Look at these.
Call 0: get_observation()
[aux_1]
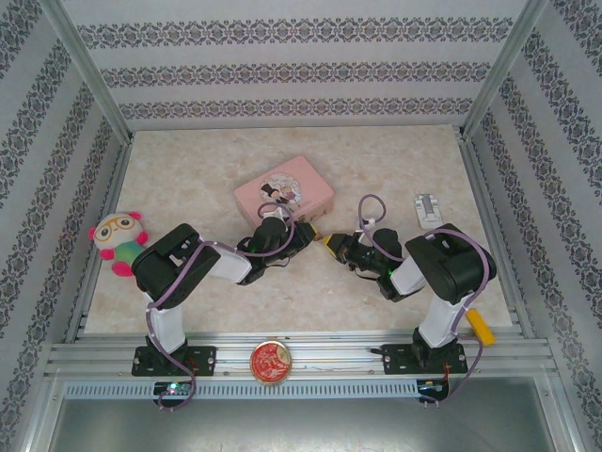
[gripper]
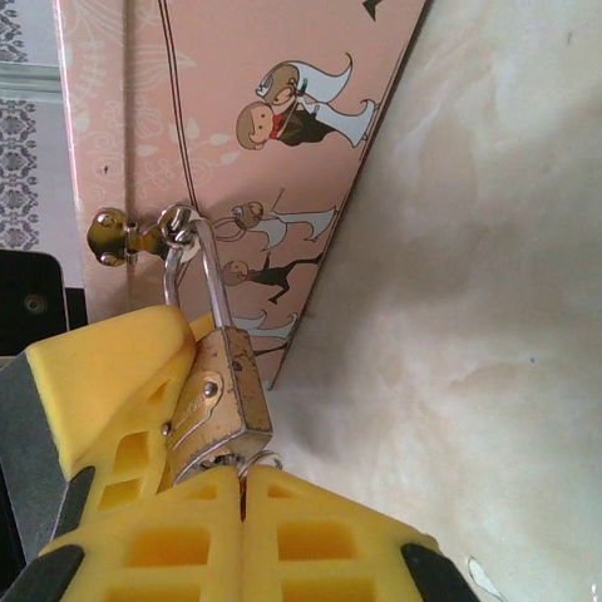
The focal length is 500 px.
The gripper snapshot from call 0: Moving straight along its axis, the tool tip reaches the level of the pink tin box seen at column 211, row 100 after 6.2 cm.
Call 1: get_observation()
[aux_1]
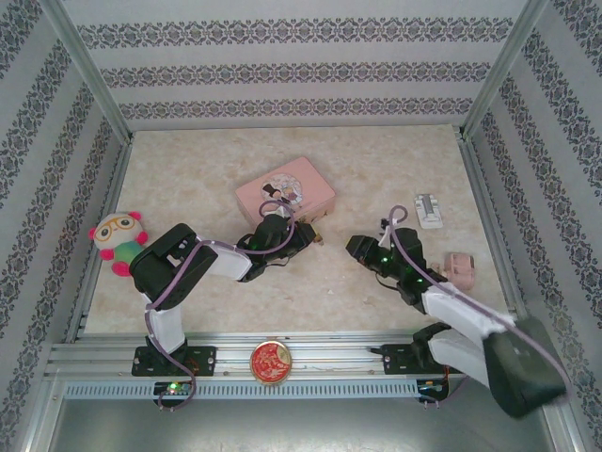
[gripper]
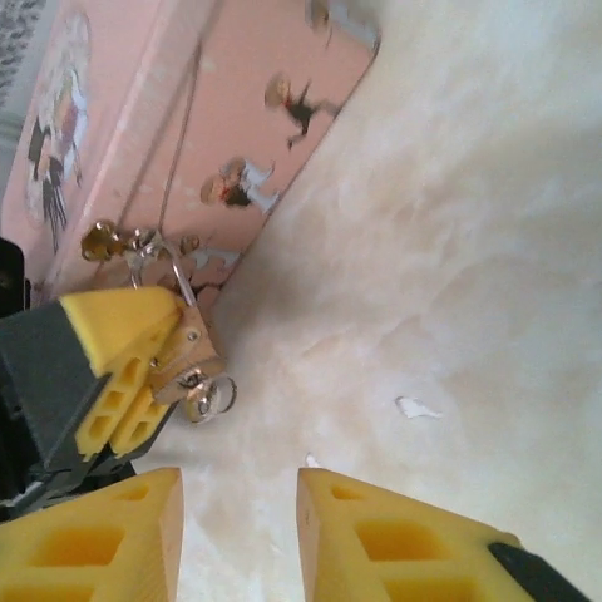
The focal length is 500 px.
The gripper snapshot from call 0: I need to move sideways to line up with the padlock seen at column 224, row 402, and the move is 0.3 cm left.
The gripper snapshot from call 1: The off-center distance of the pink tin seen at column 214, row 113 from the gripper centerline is 0.9 cm left.
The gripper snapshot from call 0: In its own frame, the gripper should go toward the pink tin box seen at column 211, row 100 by 0.7 cm left and 6.5 cm up.
